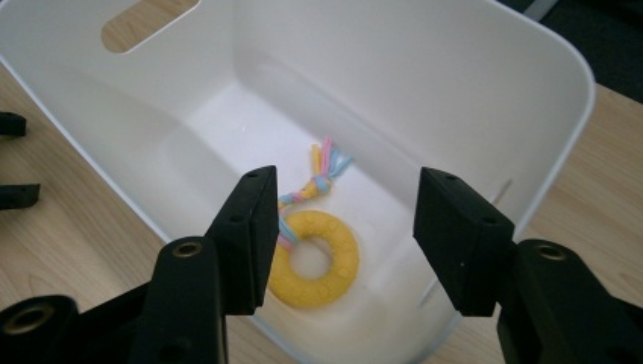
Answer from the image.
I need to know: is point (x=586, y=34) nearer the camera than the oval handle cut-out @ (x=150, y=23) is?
No.

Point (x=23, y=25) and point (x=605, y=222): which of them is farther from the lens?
Point (x=605, y=222).

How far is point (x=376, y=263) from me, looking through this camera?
Around 25.2 cm.

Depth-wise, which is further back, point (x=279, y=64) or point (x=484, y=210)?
Point (x=279, y=64).

